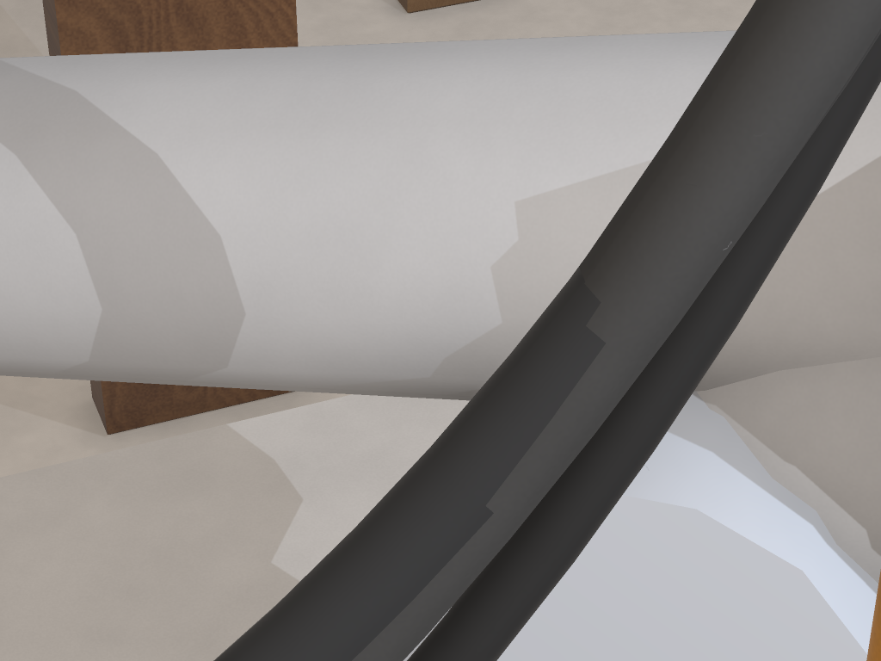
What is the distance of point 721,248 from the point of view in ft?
0.819

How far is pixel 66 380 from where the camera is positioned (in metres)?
2.244

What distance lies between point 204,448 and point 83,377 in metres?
0.211

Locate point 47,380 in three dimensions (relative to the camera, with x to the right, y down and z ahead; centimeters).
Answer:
(-40.3, 5.2, 224.4)

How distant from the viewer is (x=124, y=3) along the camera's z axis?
190.7 centimetres

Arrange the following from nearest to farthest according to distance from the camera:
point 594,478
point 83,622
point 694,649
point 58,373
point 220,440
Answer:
1. point 594,478
2. point 694,649
3. point 58,373
4. point 83,622
5. point 220,440

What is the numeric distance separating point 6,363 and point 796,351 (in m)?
0.204

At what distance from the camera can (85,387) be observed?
7.332 feet

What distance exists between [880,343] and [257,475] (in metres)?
0.352

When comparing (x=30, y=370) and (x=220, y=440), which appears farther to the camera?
(x=220, y=440)

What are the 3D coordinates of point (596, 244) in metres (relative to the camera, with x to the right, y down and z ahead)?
(0.018, -0.010, 0.255)

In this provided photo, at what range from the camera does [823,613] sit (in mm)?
410

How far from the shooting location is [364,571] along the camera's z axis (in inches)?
10.41

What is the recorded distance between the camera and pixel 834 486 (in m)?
0.415

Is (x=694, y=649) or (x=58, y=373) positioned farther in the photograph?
(x=58, y=373)

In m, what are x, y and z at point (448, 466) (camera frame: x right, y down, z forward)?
(0.001, 0.016, 0.261)

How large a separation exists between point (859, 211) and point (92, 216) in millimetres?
174

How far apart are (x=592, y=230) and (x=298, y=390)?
10.1cm

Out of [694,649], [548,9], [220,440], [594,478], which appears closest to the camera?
[594,478]

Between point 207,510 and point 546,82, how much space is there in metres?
0.307

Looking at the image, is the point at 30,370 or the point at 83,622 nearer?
the point at 30,370

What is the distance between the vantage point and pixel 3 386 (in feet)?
7.337

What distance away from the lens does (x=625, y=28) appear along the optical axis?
9.313 ft
